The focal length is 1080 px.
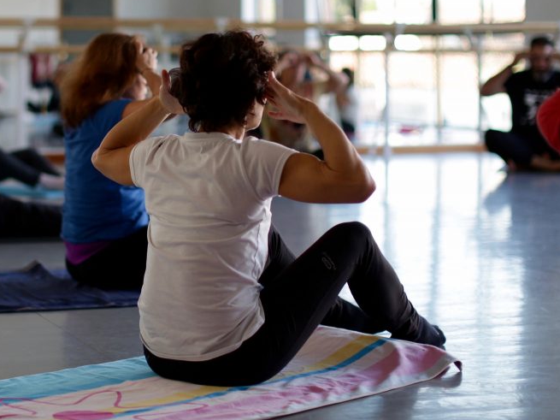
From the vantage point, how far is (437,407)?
7.32ft

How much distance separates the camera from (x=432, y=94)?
11.9 metres

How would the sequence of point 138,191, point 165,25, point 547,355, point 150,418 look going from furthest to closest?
point 165,25, point 138,191, point 547,355, point 150,418

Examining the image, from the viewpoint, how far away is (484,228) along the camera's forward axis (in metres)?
4.88

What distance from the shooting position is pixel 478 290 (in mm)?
3510

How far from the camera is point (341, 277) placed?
2.31 m

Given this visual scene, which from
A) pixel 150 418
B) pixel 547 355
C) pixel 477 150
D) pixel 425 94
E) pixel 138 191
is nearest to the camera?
pixel 150 418

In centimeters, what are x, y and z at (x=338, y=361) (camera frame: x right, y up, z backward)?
(13, -35, -249)

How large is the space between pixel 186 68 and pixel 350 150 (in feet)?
1.20

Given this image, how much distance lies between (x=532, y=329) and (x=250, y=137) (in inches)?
46.4

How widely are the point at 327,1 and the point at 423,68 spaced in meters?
1.93

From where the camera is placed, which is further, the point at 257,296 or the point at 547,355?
the point at 547,355

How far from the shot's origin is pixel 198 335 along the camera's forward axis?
218cm

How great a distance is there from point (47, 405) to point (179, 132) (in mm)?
6466

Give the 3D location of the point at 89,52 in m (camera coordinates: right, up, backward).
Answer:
(-0.61, 0.50, -3.41)

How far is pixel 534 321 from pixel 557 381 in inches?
24.7

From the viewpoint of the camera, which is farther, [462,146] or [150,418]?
[462,146]

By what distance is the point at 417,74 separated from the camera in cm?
1211

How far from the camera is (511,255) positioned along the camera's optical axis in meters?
4.18

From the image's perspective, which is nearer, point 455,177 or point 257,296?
point 257,296

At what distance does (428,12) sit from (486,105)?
1.28 m

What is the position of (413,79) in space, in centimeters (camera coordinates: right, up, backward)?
(150, 148, -1218)

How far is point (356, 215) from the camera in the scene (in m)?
5.27
